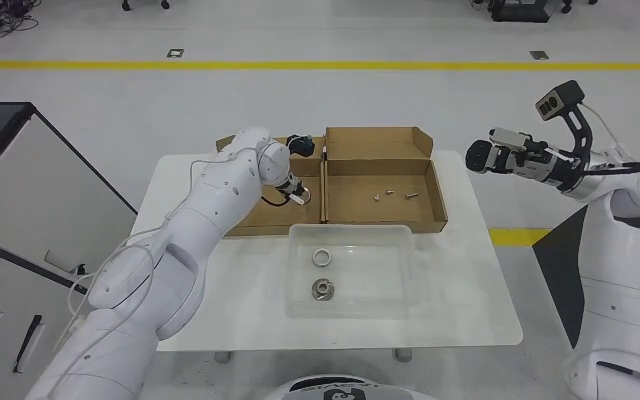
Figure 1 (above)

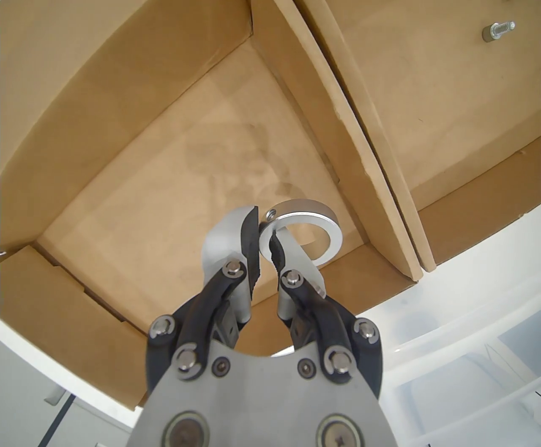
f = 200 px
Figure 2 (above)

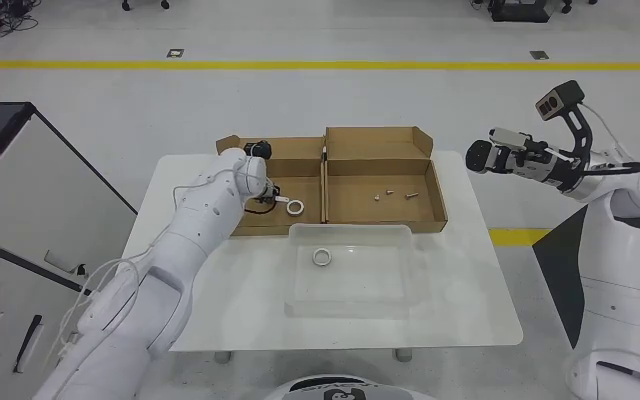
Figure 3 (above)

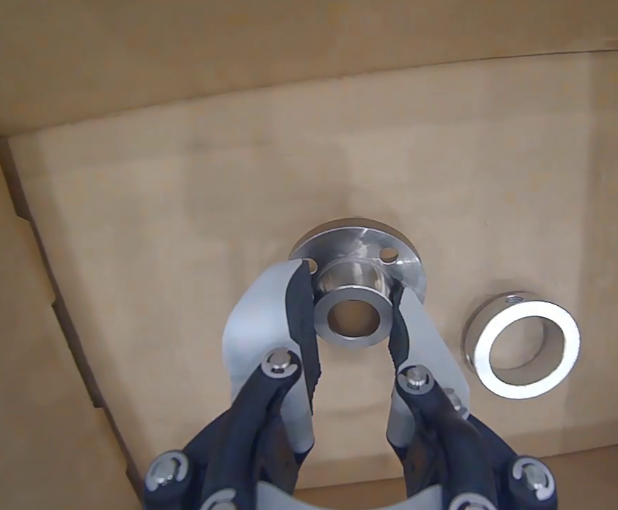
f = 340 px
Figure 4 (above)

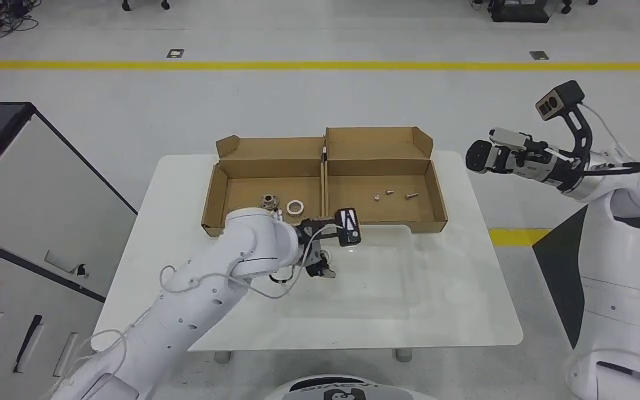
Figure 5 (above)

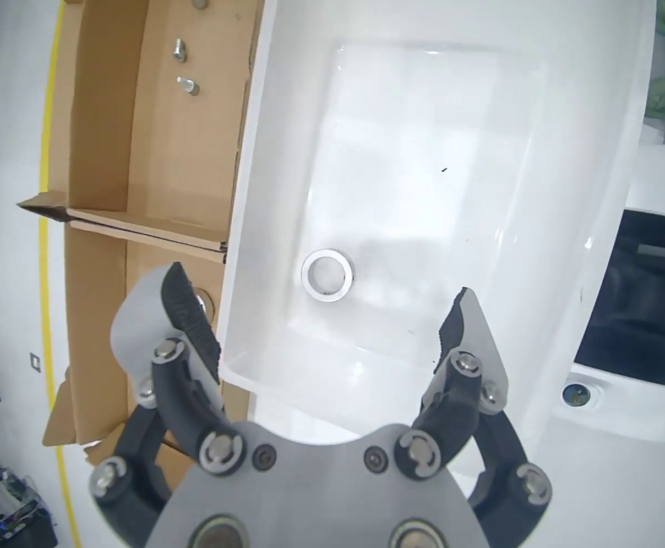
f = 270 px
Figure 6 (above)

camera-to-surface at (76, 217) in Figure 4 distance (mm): 158
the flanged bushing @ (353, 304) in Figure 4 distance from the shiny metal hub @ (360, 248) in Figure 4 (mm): 21
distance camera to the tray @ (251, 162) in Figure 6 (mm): 164
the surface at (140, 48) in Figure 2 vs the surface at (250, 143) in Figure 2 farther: surface at (250, 143) in Figure 2
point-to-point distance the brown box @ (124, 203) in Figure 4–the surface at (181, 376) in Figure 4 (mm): 85
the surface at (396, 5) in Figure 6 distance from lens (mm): 214
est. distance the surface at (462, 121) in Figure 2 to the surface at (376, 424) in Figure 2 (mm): 235
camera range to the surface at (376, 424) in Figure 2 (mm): 47
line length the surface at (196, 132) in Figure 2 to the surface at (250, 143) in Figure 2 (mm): 45
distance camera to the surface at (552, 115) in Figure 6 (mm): 197
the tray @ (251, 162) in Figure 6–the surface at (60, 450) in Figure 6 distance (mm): 2914
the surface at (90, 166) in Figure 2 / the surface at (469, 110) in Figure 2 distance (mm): 328
